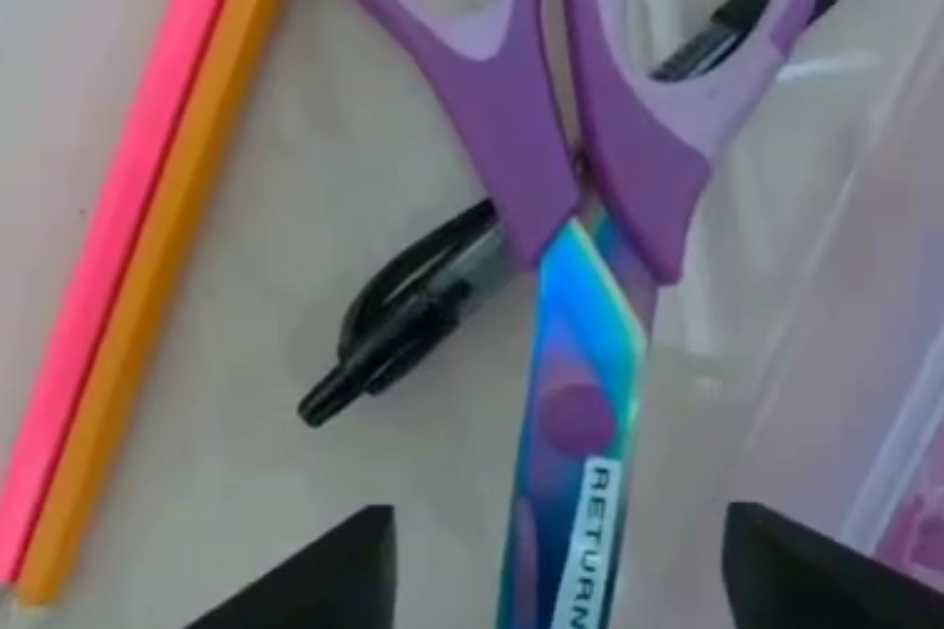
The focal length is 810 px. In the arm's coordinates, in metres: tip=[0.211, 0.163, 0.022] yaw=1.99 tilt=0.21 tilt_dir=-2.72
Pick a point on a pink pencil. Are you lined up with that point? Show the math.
Pink pencil: at (108, 269)
Where the gripper would land: (555, 532)
Error right in the image ~ -0.070 m
Error up in the image ~ 0.034 m
Image right, in the arm's axes = (cos(yaw), sin(yaw)) = (cos(1.99), sin(1.99)) = (-0.407, 0.913)
Image up, in the arm's axes = (-sin(yaw), cos(yaw)) = (-0.913, -0.407)
Move = error right * image right + error up * image up = -0.070 * (-0.407, 0.913) + 0.034 * (-0.913, -0.407) = (-0.003, -0.078) m
New position = tip + move = (0.211, 0.163) + (-0.003, -0.078) = (0.208, 0.085) m
Distance to move = sqrt((-0.003)**2 + (-0.078)**2) = 0.078 m
Lined up (within 0.02 m)? 0.078 >= 0.02, so no
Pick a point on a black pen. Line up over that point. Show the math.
Black pen: at (426, 314)
Where the gripper would land: (555, 532)
Error right in the image ~ -0.018 m
Error up in the image ~ 0.028 m
Image right, in the arm's axes = (cos(yaw), sin(yaw)) = (cos(1.99), sin(1.99)) = (-0.407, 0.913)
Image up, in the arm's axes = (-sin(yaw), cos(yaw)) = (-0.913, -0.407)
Move = error right * image right + error up * image up = -0.018 * (-0.407, 0.913) + 0.028 * (-0.913, -0.407) = (-0.018, -0.028) m
New position = tip + move = (0.211, 0.163) + (-0.018, -0.028) = (0.193, 0.135) m
Distance to move = sqrt((-0.018)**2 + (-0.028)**2) = 0.033 m
Lined up to begin with (within 0.02 m)? 0.033 >= 0.02, so no
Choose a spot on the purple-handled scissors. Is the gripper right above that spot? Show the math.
Purple-handled scissors: at (557, 319)
Where the gripper would land: (555, 532)
Error right in the image ~ 0.000 m
Error up in the image ~ 0.029 m
Image right, in the arm's axes = (cos(yaw), sin(yaw)) = (cos(1.99), sin(1.99)) = (-0.407, 0.913)
Image up, in the arm's axes = (-sin(yaw), cos(yaw)) = (-0.913, -0.407)
Move = error right * image right + error up * image up = 0.000 * (-0.407, 0.913) + 0.029 * (-0.913, -0.407) = (-0.026, -0.012) m
New position = tip + move = (0.211, 0.163) + (-0.026, -0.012) = (0.185, 0.151) m
Distance to move = sqrt((-0.026)**2 + (-0.012)**2) = 0.029 m
Lined up (within 0.02 m)? 0.029 >= 0.02, so no
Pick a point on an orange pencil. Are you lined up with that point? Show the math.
Orange pencil: at (155, 319)
Where the gripper would land: (555, 532)
Error right in the image ~ -0.064 m
Error up in the image ~ 0.026 m
Image right, in the arm's axes = (cos(yaw), sin(yaw)) = (cos(1.99), sin(1.99)) = (-0.407, 0.913)
Image up, in the arm's axes = (-sin(yaw), cos(yaw)) = (-0.913, -0.407)
Move = error right * image right + error up * image up = -0.064 * (-0.407, 0.913) + 0.026 * (-0.913, -0.407) = (0.002, -0.069) m
New position = tip + move = (0.211, 0.163) + (0.002, -0.069) = (0.213, 0.094) m
Distance to move = sqrt(0.002**2 + (-0.069)**2) = 0.069 m
Lined up (within 0.02 m)? 0.069 >= 0.02, so no
